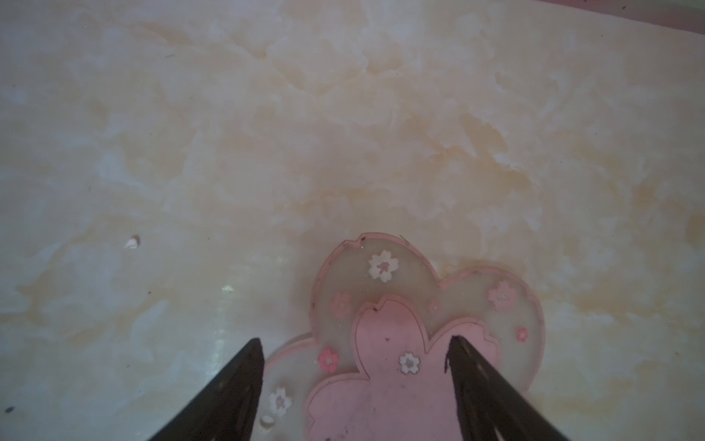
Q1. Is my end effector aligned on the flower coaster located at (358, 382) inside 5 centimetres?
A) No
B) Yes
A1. B

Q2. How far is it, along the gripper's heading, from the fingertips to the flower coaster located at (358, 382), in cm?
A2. 1.1 centimetres

